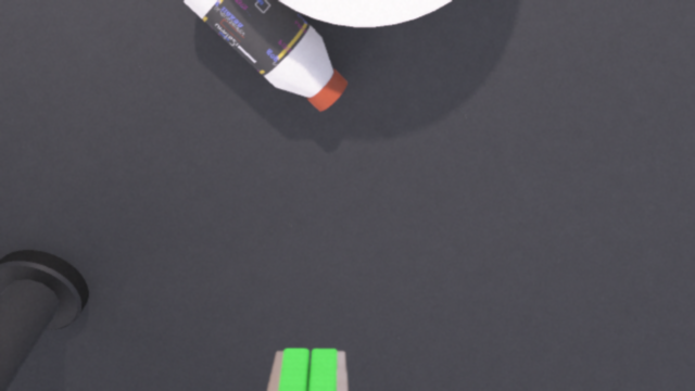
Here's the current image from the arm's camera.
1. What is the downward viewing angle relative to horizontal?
58°
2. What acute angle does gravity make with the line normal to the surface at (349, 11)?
77°
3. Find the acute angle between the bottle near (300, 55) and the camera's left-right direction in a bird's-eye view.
46°
